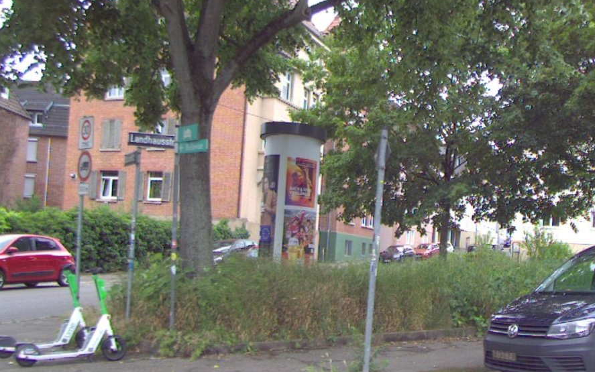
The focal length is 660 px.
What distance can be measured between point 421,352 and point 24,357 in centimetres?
508

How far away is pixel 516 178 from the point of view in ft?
73.5

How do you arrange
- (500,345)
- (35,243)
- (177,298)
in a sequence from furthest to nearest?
(35,243) > (177,298) > (500,345)

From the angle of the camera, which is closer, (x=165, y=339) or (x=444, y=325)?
(x=165, y=339)

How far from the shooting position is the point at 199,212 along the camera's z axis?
10411 millimetres

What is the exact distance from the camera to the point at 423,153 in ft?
73.7

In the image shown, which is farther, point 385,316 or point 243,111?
point 243,111

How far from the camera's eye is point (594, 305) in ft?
22.5

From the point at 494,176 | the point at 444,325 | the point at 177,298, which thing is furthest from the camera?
the point at 494,176

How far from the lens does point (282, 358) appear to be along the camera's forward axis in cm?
824

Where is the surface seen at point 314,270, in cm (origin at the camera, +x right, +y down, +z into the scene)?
(29, 133, 1073)

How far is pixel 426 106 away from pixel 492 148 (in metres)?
9.85

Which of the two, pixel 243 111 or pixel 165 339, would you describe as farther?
pixel 243 111

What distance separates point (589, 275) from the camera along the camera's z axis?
8752 millimetres

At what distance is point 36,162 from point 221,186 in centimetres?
2745

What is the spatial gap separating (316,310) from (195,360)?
2299 millimetres

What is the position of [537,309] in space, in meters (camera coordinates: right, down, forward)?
(2.66, 1.31, 7.07)

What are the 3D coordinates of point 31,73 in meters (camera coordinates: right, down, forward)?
(-4.93, -1.99, 13.02)

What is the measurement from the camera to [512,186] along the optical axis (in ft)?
80.8

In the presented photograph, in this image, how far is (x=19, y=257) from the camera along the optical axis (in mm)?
19243

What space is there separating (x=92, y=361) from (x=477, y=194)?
1801 centimetres

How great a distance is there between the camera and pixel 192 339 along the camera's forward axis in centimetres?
876

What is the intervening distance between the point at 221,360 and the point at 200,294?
1.57 meters
